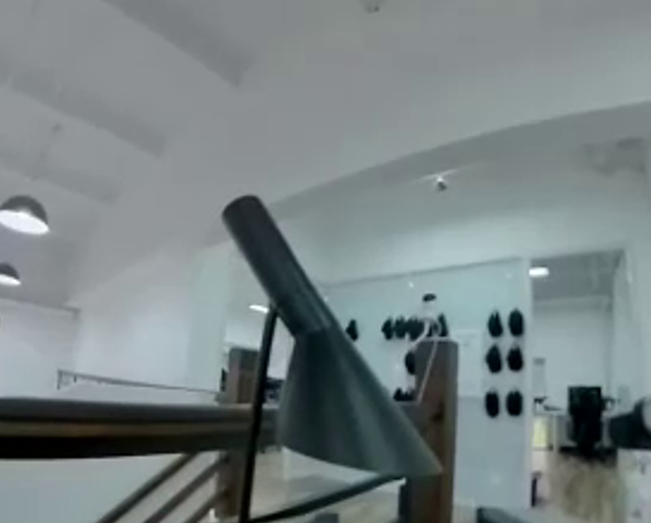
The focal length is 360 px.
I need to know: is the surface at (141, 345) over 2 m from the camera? Yes.
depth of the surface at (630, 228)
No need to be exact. Maybe 2.8 m.
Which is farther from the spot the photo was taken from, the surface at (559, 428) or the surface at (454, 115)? The surface at (559, 428), it's more distant.
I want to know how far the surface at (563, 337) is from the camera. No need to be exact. Looks like 4.9 m.
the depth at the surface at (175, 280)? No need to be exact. 3.8 m, roughly.
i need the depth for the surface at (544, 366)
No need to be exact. Around 5.0 m.
